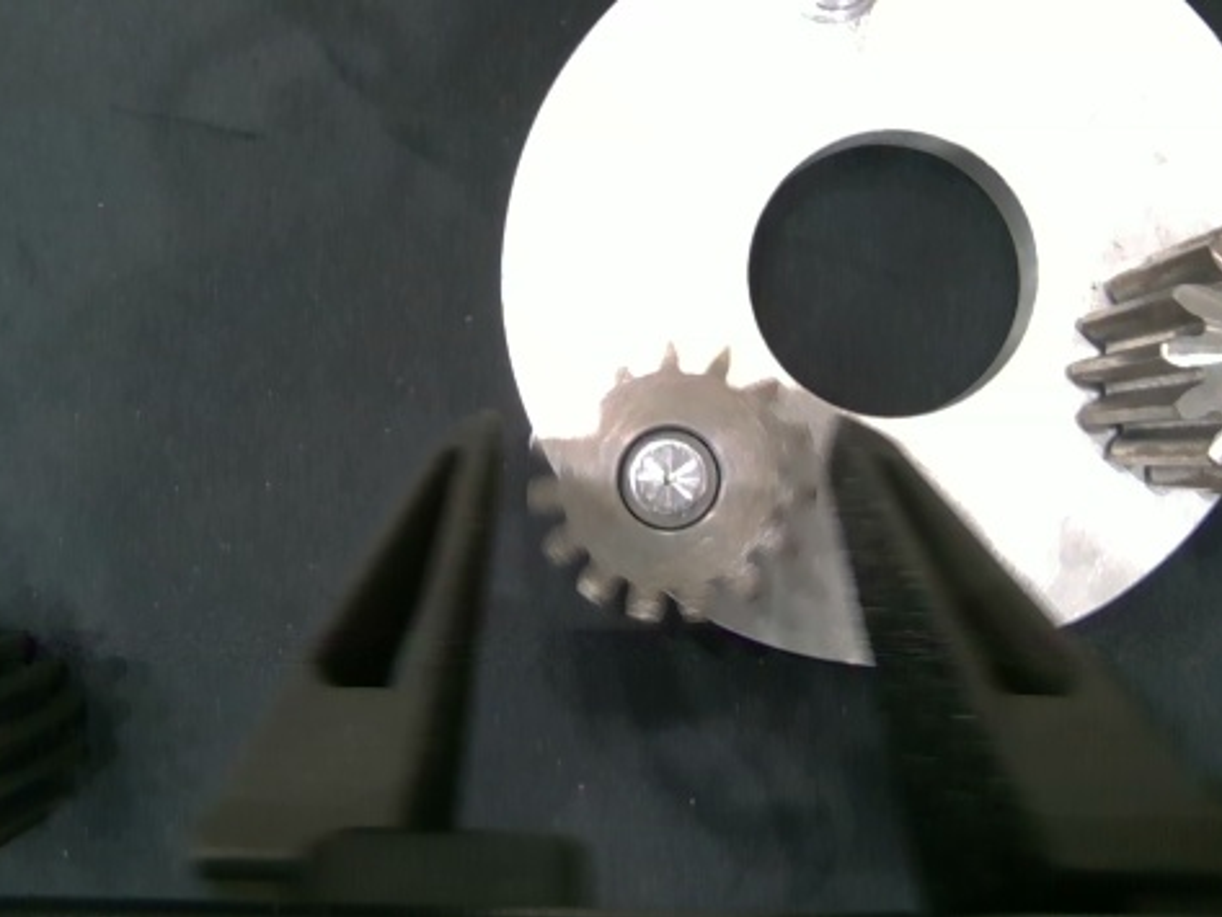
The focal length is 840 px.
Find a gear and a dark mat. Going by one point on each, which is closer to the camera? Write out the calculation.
Gear: pixel (667, 484), depth ≈ 11.8 cm
Dark mat: pixel (156, 313), depth ≈ 15.9 cm
Compare the depths: 11.8 < 15.9
Closer: gear
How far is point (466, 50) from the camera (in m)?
0.156
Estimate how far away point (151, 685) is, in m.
0.160
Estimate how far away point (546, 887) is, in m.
0.061
